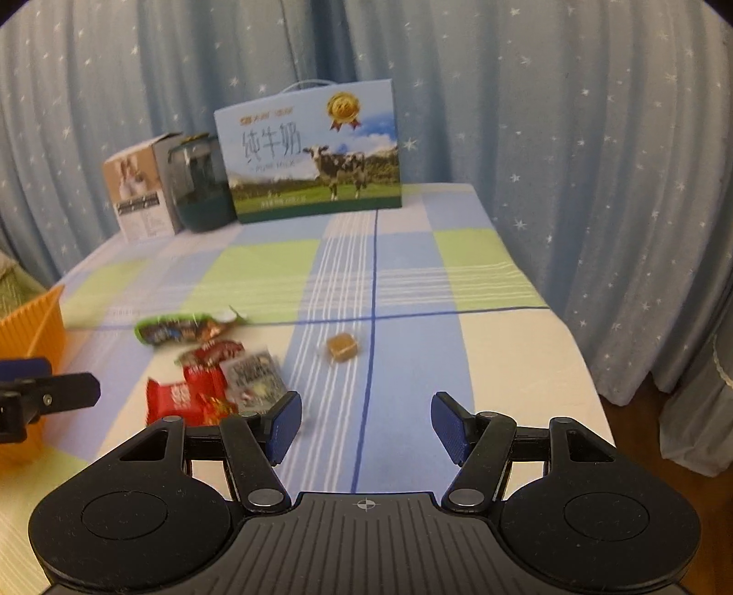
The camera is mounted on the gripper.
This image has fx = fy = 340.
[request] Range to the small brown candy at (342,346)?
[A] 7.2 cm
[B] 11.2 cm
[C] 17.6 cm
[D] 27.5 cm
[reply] [D] 27.5 cm
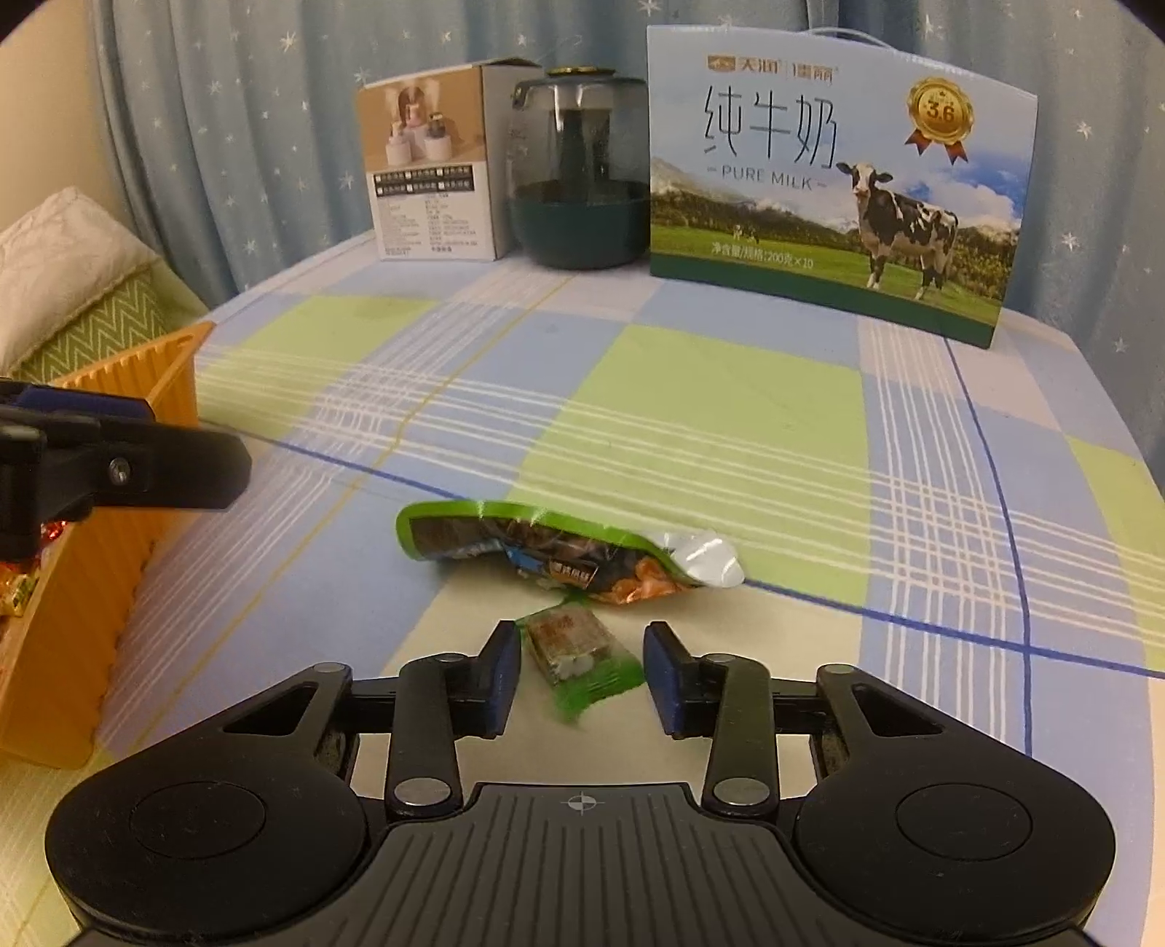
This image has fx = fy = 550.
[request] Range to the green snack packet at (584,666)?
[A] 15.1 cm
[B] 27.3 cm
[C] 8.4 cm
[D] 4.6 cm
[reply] [A] 15.1 cm
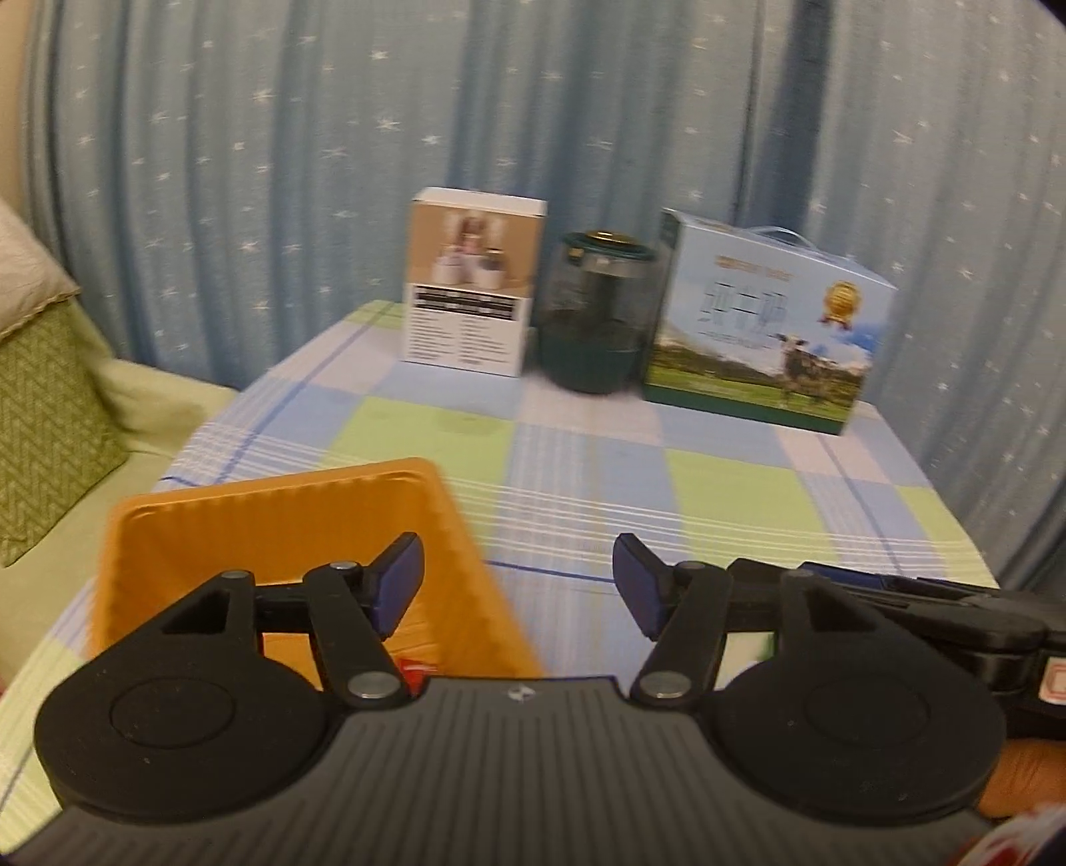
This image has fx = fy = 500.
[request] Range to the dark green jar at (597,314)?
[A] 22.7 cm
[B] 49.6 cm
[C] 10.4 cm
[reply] [B] 49.6 cm
